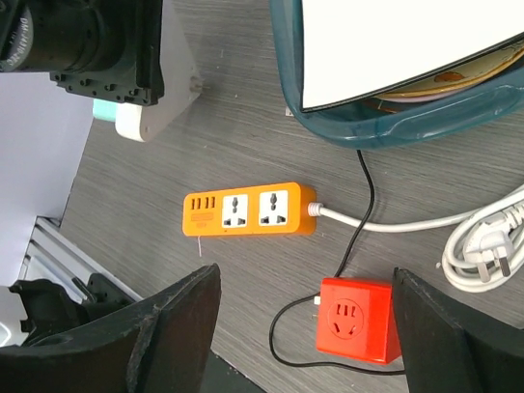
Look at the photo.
Cropping in from just one edge, from which edge, bottom or top, would the red cube socket survive longer than the white plug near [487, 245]?
Top
If a tool sweeps the white plug leftward in the camera image, does the white plug get closer to the orange power strip?
Yes
Suppose a detector swapped the horizontal pixel positions of the orange power strip and the white plug, with x growing rightward. Would the x-value it gives the white plug be too large or too small?
Too small
In a per-half count of items, which half's total, right or left, does the red cube socket not add to?
Left
A crop window starts centred on the image; to bring it closer to the red cube socket, should it slide left or right?
Right
